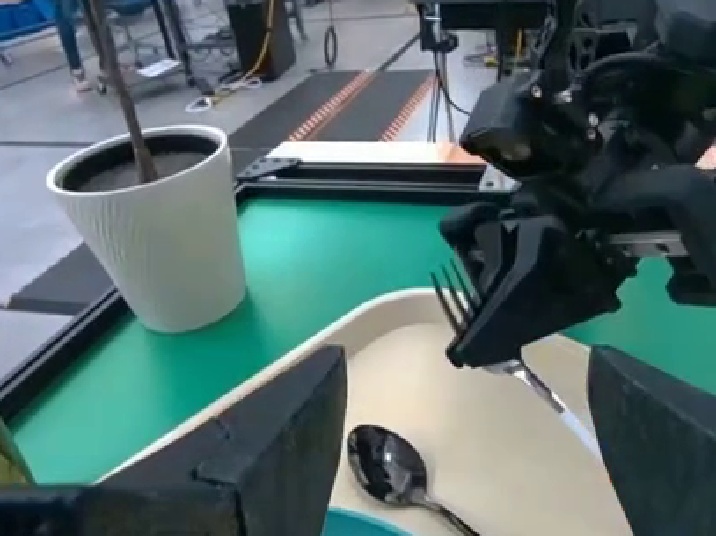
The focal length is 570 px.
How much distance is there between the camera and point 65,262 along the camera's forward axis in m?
2.450

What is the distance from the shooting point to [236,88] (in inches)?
159.50

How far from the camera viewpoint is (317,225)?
62.1 centimetres

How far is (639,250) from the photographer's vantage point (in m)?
0.249

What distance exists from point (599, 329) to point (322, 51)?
14.618 feet

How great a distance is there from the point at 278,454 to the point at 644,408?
0.052 m

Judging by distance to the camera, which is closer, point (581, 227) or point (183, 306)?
point (581, 227)

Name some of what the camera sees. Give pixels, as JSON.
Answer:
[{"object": "tines", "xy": [458, 297]}]

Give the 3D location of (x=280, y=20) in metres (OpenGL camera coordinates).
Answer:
(-0.550, 1.791, -4.180)

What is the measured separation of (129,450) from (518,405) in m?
0.262

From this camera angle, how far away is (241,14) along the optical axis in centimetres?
405.1

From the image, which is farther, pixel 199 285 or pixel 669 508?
pixel 199 285

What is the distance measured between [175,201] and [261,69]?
4.068 metres

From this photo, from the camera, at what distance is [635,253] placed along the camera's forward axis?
0.252 metres

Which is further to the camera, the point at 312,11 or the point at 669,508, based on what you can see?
the point at 312,11

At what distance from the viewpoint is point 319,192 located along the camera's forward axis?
2.205 ft

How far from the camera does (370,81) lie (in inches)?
148.90

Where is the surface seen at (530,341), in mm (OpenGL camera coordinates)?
(87, -37, -281)
